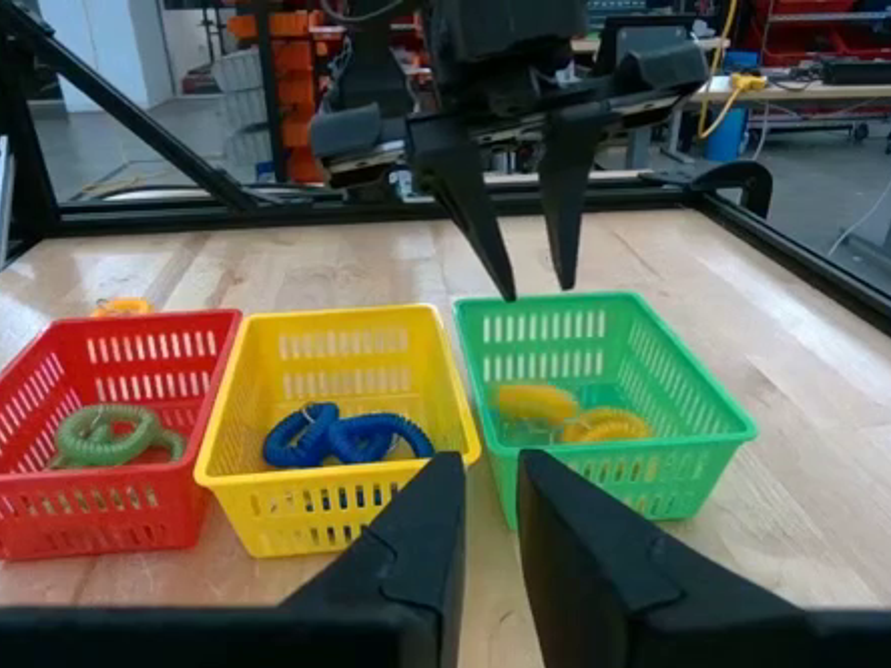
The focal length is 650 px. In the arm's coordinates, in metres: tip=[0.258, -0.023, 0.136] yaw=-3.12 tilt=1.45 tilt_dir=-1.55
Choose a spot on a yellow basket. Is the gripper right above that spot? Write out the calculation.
Yellow basket: at (364, 360)
Spot straight below the gripper: below the image
Error right in the image: about -0.050 m
Error up in the image: about 0.251 m
Image right, in the arm's axes = (cos(yaw), sin(yaw)) = (cos(-3.12), sin(-3.12)) = (-1.000, -0.022)
Image up, in the arm's axes = (-sin(yaw), cos(yaw)) = (0.022, -1.000)
Move = error right * image right + error up * image up = -0.050 * (-1.000, -0.022) + 0.251 * (0.022, -1.000) = (0.056, -0.250) m
Goal = tip + move = (0.258, -0.023) + (0.056, -0.250) = (0.314, -0.273) m
Distance to move = sqrt(0.056^2 + (-0.250)^2) = 0.256 m
Lined up (within 0.02 m)? 0.256 >= 0.02, so no
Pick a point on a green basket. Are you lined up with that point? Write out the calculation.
Green basket: at (582, 342)
Spot straight below the gripper: below the image
Error right in the image: about 0.081 m
Error up in the image: about 0.264 m
Image right, in the arm's axes = (cos(yaw), sin(yaw)) = (cos(-3.12), sin(-3.12)) = (-1.000, -0.022)
Image up, in the arm's axes = (-sin(yaw), cos(yaw)) = (0.022, -1.000)
Move = error right * image right + error up * image up = 0.081 * (-1.000, -0.022) + 0.264 * (0.022, -1.000) = (-0.075, -0.266) m
Goal = tip + move = (0.258, -0.023) + (-0.075, -0.266) = (0.183, -0.289) m
Distance to move = sqrt((-0.075)^2 + (-0.266)^2) = 0.276 m
Lined up (within 0.02 m)? 0.276 >= 0.02, so no
